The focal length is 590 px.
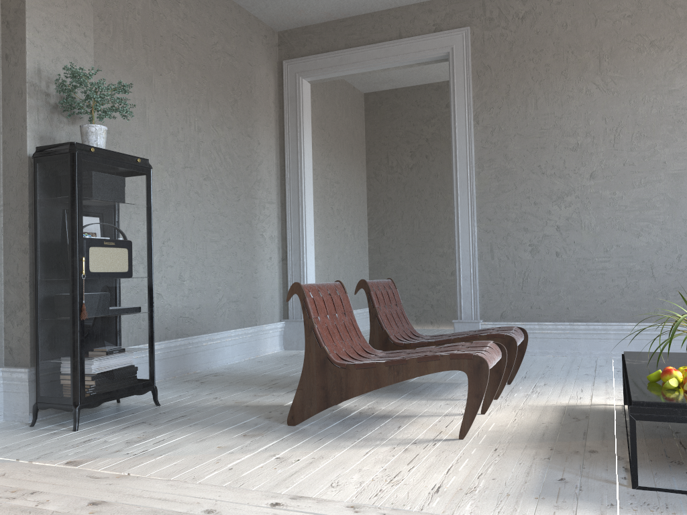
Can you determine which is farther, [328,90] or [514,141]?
[328,90]

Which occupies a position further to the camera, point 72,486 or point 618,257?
point 618,257

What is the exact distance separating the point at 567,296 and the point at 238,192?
3.06m

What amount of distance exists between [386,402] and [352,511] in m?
1.60

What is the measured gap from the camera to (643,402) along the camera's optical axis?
199 cm

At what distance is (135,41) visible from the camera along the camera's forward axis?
430 cm

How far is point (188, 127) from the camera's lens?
4817 mm

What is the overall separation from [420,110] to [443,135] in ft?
1.59

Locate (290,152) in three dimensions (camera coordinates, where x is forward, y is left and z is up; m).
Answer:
(6.08, 0.80, 1.07)

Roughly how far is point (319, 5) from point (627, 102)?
2923mm

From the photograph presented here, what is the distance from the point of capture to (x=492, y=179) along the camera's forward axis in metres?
5.33

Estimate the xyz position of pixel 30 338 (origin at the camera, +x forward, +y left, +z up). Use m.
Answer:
(3.22, 1.84, -0.44)

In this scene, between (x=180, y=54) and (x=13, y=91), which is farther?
(x=180, y=54)

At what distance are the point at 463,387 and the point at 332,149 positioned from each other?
169 inches

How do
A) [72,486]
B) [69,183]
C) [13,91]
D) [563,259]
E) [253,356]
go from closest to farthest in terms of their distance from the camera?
[72,486] < [69,183] < [13,91] < [563,259] < [253,356]

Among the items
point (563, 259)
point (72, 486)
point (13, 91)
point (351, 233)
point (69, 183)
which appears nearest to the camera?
point (72, 486)

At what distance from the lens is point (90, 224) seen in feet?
10.2

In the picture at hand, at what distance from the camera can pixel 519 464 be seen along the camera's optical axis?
2278 mm

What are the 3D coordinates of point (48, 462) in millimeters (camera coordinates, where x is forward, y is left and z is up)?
(2466, 1330, -851)

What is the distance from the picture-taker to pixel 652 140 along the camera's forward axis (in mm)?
4846

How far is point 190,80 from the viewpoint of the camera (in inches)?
191

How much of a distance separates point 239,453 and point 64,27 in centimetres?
271

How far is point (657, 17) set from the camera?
4.85m
